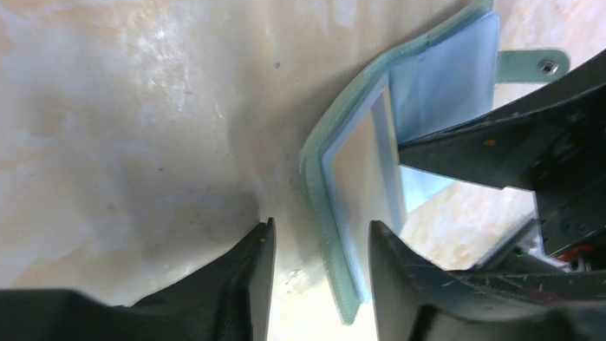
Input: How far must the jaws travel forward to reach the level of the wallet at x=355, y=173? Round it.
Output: In the pointing direction, the distance still to close between the jaws and the wallet at x=355, y=173 is 2 centimeters.
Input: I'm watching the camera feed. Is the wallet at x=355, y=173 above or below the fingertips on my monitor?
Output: The wallet at x=355, y=173 appears above the fingertips in the image.
